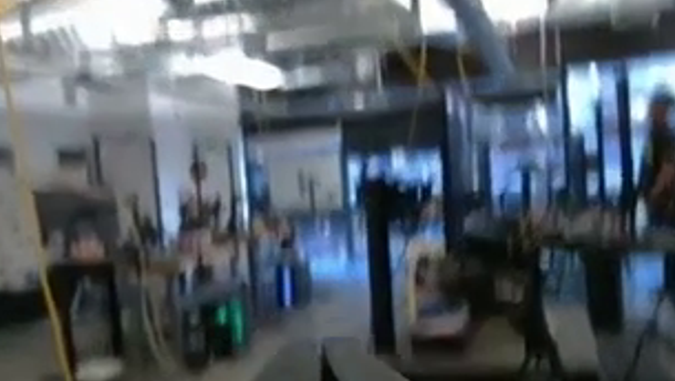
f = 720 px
> Please compare the spot at (x=140, y=213) and the spot at (x=483, y=375) and say which is nearer to the camera. Reply in plain English.
That's the spot at (x=483, y=375).
> depth from camera for the spot at (x=669, y=14)
In metres, please. Reply in plain English.
I'd estimate 4.56 meters.
> Work out how far the spot at (x=426, y=54) is from the camera's viewpoint. In metres, please. Reply in plain English.
It's about 4.86 meters away.
> What's the depth to the spot at (x=111, y=29) in metres? Reply in plain English.
It's about 4.77 meters away.
> distance from camera to the spot at (x=189, y=60) in metres? Reply in plain English.
I'd say 4.91 meters.
> Check whether the distance from the camera to the spot at (x=308, y=207) is below 7 meters.
yep
